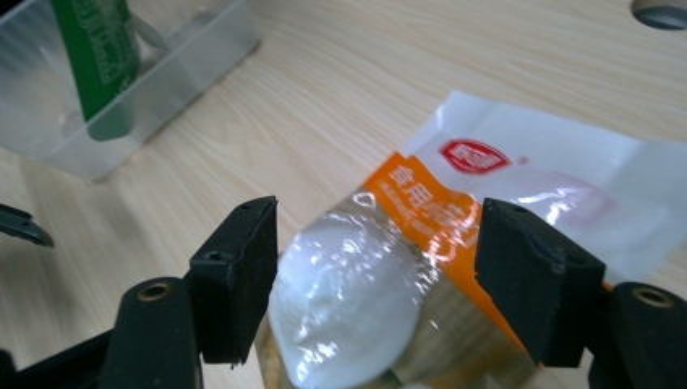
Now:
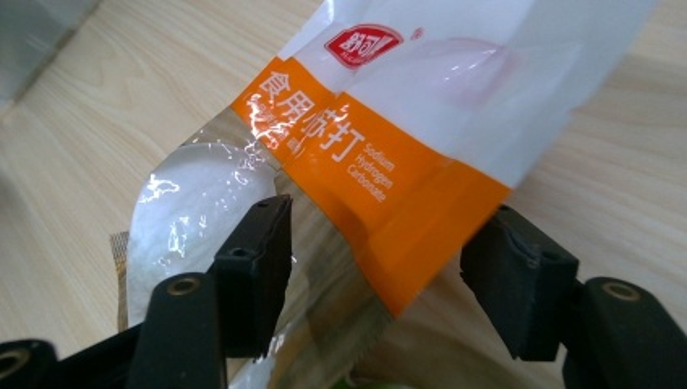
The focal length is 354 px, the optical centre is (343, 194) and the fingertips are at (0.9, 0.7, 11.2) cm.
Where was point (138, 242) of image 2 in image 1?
[290, 285]
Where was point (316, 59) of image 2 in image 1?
[432, 159]
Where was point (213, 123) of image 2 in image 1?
[351, 198]
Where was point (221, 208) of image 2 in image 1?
[362, 268]
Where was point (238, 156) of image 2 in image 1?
[375, 227]
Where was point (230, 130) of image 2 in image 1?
[365, 206]
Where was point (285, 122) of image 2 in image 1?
[410, 206]
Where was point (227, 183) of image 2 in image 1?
[367, 247]
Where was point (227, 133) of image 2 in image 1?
[364, 208]
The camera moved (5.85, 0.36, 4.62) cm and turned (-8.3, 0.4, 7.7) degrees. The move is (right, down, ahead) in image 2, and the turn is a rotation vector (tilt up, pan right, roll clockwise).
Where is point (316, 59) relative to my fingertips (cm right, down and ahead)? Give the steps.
Match in image 1: (432, 159)
Lens distortion: small
With the camera's turn undone = (432, 159) rotated by (8.3, -0.4, -7.7) degrees = (423, 94)
Parallax in x = 423 - 316 = 107 px
Pixels from centre = 423 - 343 = 80 px
Depth = (focal length · move right - pixels from centre · move ahead) / parallax = (354 · 5.85 - 80 · 4.62) / 107 = (2070.9 - 369.6) / 107 = 1701.3 / 107 = 15.9 cm
Right of the camera = (x - centre x) · depth / focal length = (316 - 343) · 15.9 / 354 = -1.2 cm
Down from the camera = (y - centre y) · depth / focal length = (59 - 194) · 15.9 / 354 = -6.1 cm
Offset = (right, down, depth) - fingertips = (-1.2, -6.1, 15.9) - (0.9, 0.7, 11.2) = (-2.1, -6.8, 4.7) cm
If I closed now, would that point be between the fingertips? no
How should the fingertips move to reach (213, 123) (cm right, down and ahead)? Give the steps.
Match in image 1: (351, 198)
Lens distortion: small
With the camera's turn undone = (351, 198) rotated by (8.3, -0.4, -7.7) degrees = (346, 146)
Parallax in x = 346 - 213 = 133 px
Pixels from centre = 346 - 343 = 3 px
Depth = (focal length · move right - pixels from centre · move ahead) / parallax = (354 · 5.85 - 3 · 4.62) / 133 = (2070.9 - 13.86) / 133 = 2057.04 / 133 = 15.5 cm
Right of the camera = (x - centre x) · depth / focal length = (213 - 343) · 15.5 / 354 = -5.7 cm
Down from the camera = (y - centre y) · depth / focal length = (123 - 194) · 15.5 / 354 = -3.1 cm
Offset = (right, down, depth) - fingertips = (-5.7, -3.1, 15.5) - (0.9, 0.7, 11.2) = (-6.6, -3.8, 4.3) cm
If I closed now, would that point be between the fingertips? no
